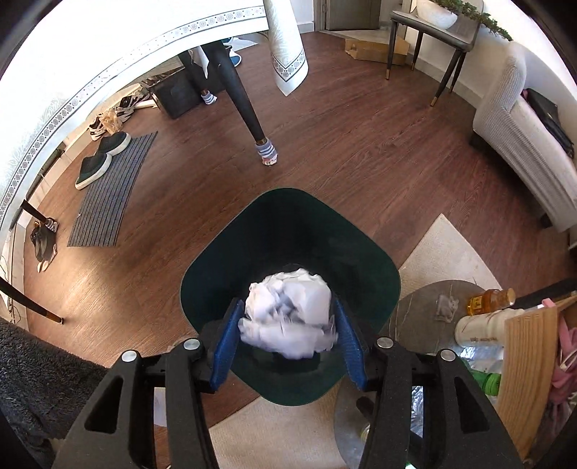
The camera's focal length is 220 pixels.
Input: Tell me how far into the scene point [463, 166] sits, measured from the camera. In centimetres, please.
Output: 64
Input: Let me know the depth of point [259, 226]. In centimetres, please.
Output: 33
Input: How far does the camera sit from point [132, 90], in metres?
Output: 0.91
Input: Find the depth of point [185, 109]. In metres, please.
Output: 0.81
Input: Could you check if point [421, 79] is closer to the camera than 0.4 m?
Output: nope
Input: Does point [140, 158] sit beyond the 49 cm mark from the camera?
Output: yep
